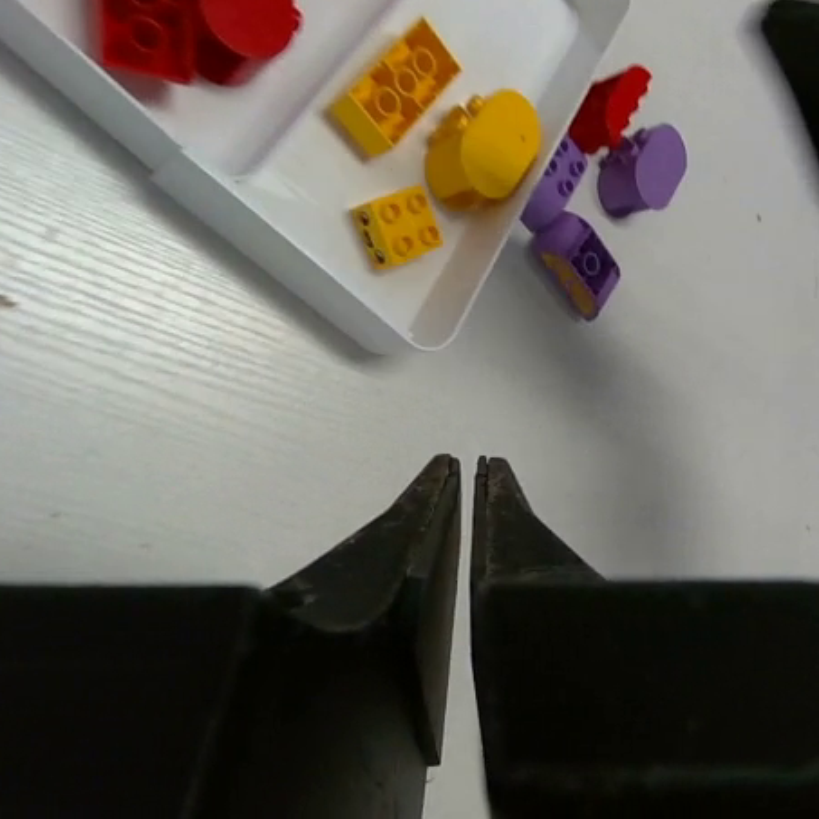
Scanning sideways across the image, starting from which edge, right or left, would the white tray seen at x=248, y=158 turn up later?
Right.
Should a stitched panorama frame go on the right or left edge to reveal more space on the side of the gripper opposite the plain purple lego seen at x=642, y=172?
Left.
